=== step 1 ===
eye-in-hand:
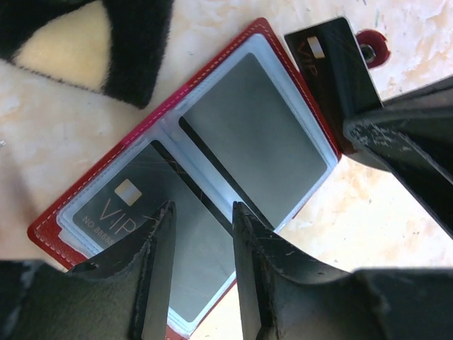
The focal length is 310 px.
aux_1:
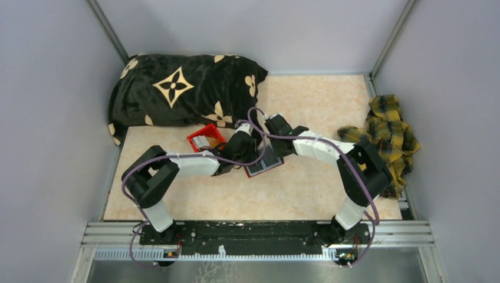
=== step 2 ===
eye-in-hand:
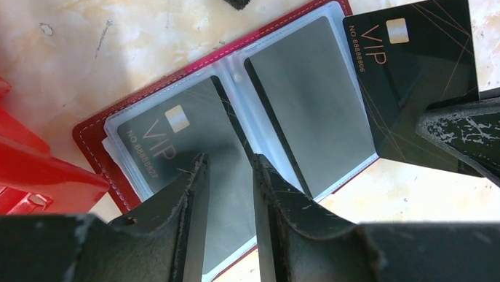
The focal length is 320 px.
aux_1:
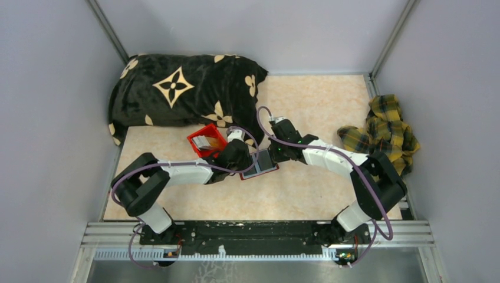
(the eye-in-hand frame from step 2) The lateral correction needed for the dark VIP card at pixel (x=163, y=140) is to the left.
